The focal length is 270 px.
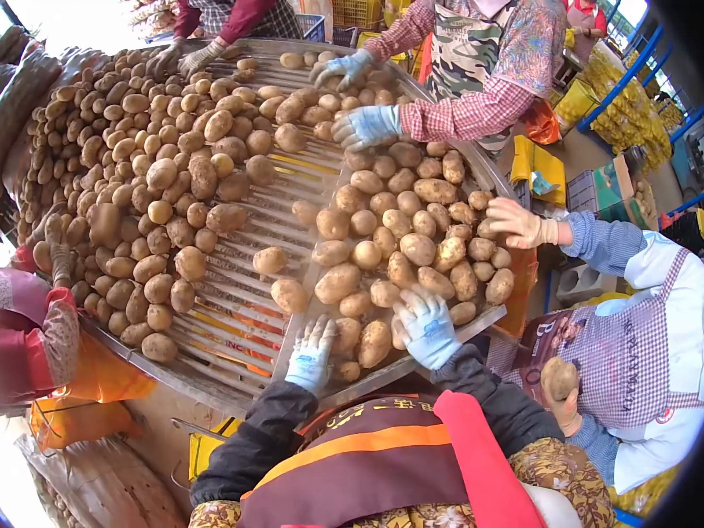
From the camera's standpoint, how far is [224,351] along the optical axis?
48.9 cm

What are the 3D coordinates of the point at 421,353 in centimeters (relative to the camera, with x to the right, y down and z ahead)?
(11.4, 14.1, 40.5)

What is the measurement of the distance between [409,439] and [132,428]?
1718 mm

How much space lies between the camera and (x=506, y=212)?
1.703 feet

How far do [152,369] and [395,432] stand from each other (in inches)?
18.86

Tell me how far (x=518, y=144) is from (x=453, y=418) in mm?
1533

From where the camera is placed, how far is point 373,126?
1.628 ft

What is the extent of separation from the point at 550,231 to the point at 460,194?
24.5 cm

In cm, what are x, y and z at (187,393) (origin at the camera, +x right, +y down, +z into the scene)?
(-31.7, 25.9, 41.4)

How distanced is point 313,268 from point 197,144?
0.41m

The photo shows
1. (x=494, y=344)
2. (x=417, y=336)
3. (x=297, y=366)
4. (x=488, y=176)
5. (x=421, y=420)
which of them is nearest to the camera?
(x=421, y=420)

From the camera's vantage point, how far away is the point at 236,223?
1.660 feet

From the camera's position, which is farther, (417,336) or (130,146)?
(130,146)

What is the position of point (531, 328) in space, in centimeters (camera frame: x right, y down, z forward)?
(56.5, 19.9, 68.9)

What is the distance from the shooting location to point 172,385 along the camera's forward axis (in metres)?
0.41

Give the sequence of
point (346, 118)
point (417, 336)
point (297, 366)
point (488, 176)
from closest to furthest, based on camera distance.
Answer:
point (417, 336)
point (297, 366)
point (346, 118)
point (488, 176)

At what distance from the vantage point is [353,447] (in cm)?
22.3

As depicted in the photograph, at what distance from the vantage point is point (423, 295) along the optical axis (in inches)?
17.11

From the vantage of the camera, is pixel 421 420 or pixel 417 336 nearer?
pixel 421 420

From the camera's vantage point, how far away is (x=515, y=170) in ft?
4.02

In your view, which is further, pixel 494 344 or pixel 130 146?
pixel 494 344

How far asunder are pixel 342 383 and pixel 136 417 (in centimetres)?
158.0

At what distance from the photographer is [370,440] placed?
23.2 centimetres
